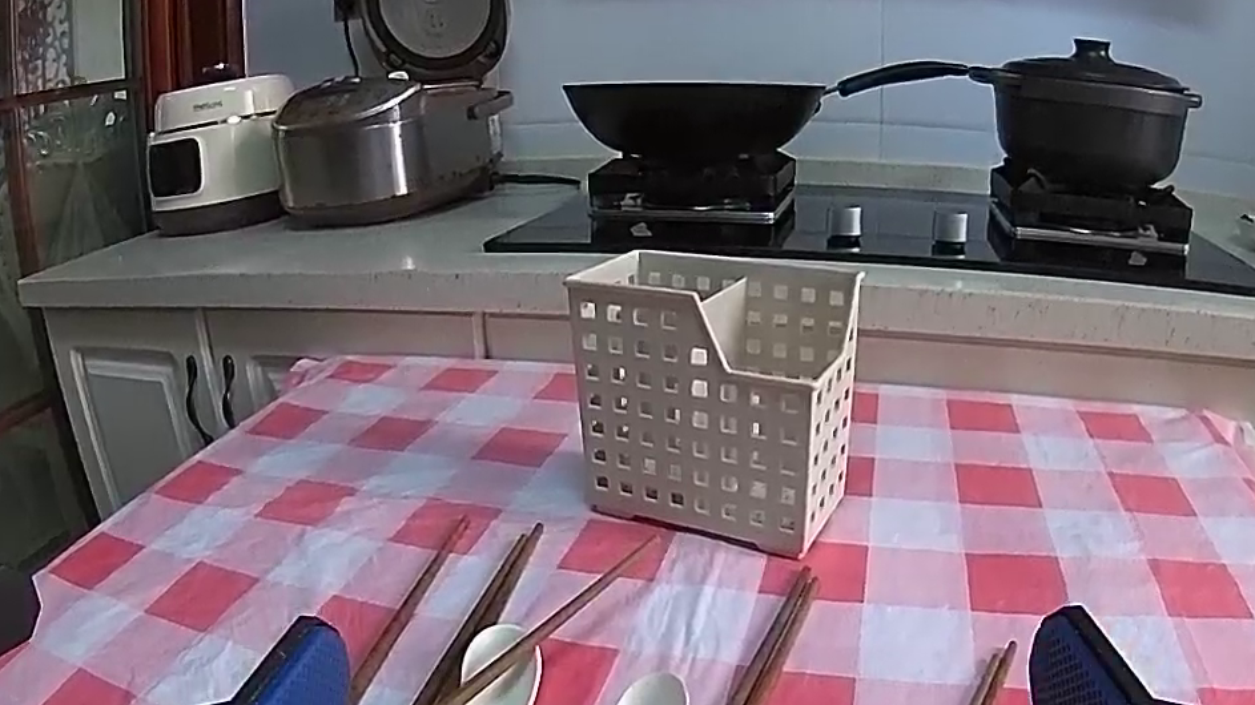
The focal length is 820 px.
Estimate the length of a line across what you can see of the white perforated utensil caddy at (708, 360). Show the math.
Physical span ≈ 16.3 cm
Edge pixels: (694, 528), (717, 256)
Span in the image = √((717 − 694)² + (528 − 256)²) = 273 px
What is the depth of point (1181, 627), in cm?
36.6
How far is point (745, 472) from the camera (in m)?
0.44
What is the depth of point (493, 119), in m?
1.10
